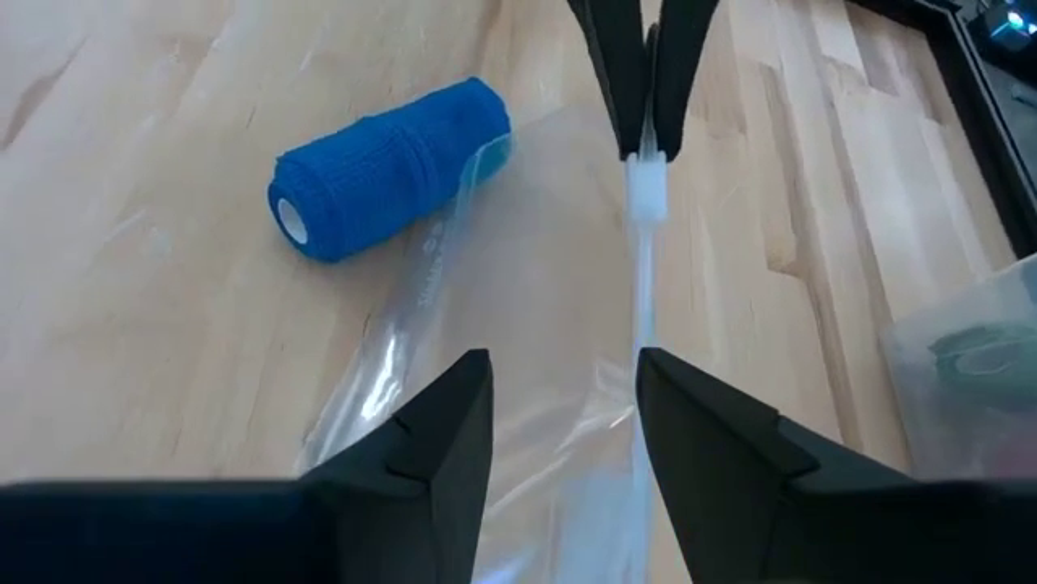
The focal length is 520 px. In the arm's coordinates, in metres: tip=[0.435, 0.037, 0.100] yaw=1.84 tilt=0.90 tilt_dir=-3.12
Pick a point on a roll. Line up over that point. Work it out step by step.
Roll: pixel (391, 167)
Going straight down, the gripper lands at: (462, 466)
Gap right in the picture ≈ -0.043 m
Gap up in the picture ≈ 0.098 m
Picture right, in the arm's axes = (cos(yaw), sin(yaw)) = (cos(1.84), sin(1.84)) = (-0.266, 0.964)
Picture up, in the arm's axes = (-sin(yaw), cos(yaw)) = (-0.964, -0.266)
Move = gap right × picture right + gap up × picture up = -0.043 × (-0.266, 0.964) + 0.098 × (-0.964, -0.266) = (-0.083, -0.068) m
Target = tip + move = (0.435, 0.037) + (-0.083, -0.068) = (0.352, -0.031) m
Distance to move = √((-0.083)² + (-0.068)²) = 0.107 m
Lined up to begin with (within 0.02 m)? 0.107 ≥ 0.02, so no
